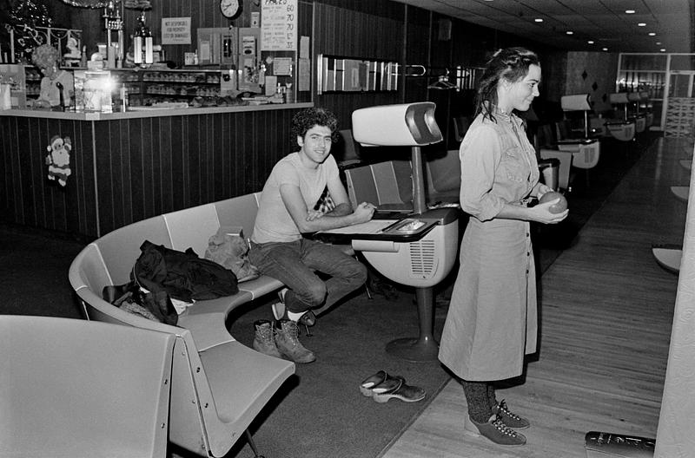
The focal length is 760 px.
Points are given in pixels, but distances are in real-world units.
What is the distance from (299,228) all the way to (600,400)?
173 cm

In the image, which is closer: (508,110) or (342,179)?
(508,110)

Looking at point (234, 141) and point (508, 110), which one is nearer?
point (508, 110)

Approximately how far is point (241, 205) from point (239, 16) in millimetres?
4465

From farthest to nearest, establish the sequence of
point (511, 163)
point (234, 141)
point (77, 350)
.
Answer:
point (234, 141), point (511, 163), point (77, 350)

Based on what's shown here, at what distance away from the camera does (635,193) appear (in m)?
10.8

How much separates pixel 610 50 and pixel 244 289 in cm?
2011

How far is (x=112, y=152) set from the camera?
591 cm

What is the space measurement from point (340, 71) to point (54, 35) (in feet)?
13.3

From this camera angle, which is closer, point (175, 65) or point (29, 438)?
point (29, 438)

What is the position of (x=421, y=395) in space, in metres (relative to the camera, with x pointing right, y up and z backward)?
(0.36, -0.80, -3.63)

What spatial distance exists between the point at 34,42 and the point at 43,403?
28.3 ft

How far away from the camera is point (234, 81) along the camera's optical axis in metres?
8.66

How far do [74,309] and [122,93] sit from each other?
2389 millimetres

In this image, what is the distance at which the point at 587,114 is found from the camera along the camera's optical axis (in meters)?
12.5

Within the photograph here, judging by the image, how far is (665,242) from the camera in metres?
7.35

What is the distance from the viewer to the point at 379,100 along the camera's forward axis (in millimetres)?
10023

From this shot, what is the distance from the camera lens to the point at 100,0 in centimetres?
908

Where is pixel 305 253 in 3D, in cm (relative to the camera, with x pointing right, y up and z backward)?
(-24, -14, -425)

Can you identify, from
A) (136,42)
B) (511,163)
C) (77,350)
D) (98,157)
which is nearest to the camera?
(77,350)

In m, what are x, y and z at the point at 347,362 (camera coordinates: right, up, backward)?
(0.00, -0.72, -4.10)

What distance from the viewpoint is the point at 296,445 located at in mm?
3145

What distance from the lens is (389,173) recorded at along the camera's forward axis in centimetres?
609
